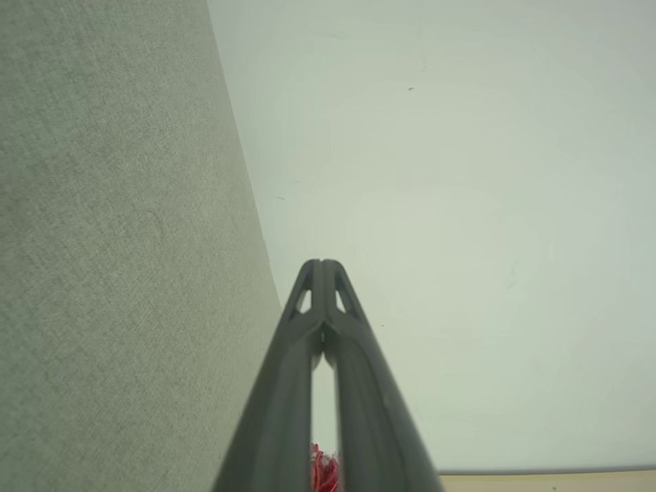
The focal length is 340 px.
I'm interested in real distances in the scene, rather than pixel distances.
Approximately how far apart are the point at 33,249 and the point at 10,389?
0.06 metres

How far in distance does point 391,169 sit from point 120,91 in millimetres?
503

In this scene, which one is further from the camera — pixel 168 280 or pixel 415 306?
pixel 415 306

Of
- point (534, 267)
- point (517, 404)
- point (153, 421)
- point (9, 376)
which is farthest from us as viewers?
point (517, 404)

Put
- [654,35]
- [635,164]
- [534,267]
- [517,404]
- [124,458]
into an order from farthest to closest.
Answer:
[517,404] → [534,267] → [635,164] → [654,35] → [124,458]

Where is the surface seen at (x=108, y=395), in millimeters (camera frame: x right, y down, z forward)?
(-116, 79, 162)

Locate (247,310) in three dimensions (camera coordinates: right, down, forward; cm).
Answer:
(-9.0, 7.3, 36.7)

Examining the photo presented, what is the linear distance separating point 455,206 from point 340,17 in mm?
378

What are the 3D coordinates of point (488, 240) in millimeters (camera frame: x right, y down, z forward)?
(306, -11, 642)

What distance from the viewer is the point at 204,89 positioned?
0.30 m

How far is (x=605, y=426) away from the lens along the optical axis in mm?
874

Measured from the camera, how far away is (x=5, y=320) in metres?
0.12

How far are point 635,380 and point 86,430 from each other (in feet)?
3.63

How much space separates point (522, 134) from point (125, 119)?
0.59m

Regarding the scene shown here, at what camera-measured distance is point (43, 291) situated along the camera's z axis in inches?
5.17

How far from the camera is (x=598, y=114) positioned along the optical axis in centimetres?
51.1

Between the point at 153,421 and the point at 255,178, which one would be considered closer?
the point at 153,421

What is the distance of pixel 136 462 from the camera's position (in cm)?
17.9

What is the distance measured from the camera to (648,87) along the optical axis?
0.48 m

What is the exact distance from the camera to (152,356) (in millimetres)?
197

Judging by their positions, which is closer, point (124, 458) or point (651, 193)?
point (124, 458)

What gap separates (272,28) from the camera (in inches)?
19.79

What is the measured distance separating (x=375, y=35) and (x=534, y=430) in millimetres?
1031
